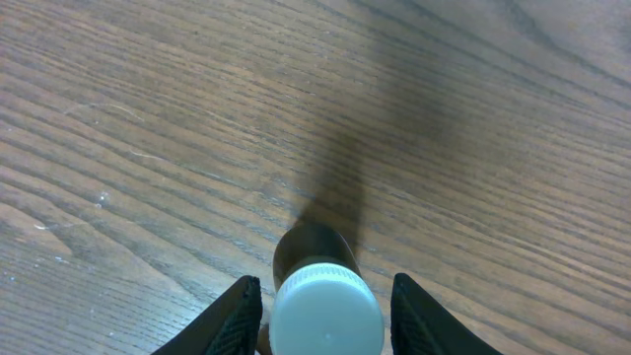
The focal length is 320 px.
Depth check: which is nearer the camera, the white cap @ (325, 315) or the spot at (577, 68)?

white cap @ (325, 315)

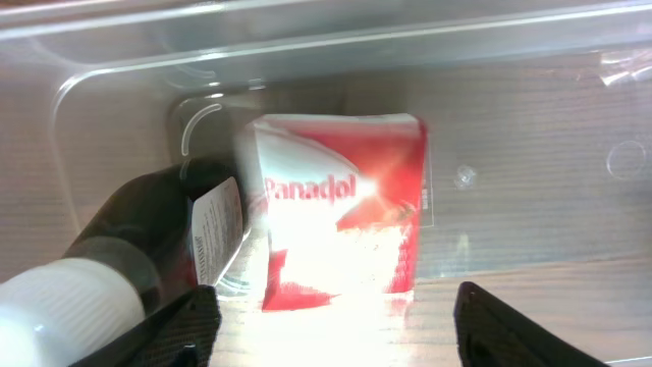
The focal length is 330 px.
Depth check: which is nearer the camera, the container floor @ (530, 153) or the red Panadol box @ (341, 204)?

red Panadol box

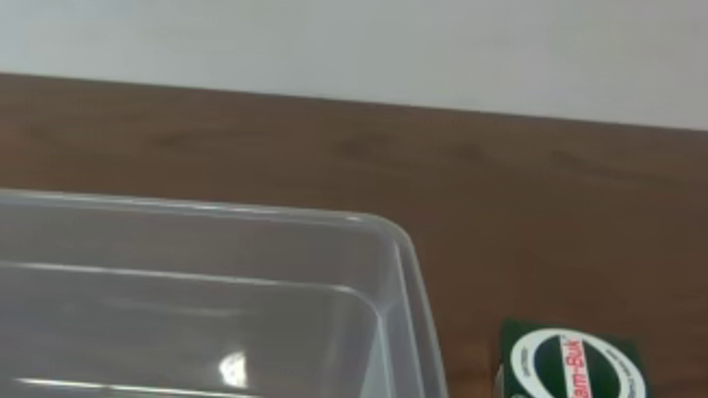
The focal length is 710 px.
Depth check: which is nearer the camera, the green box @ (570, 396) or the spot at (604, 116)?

green box @ (570, 396)

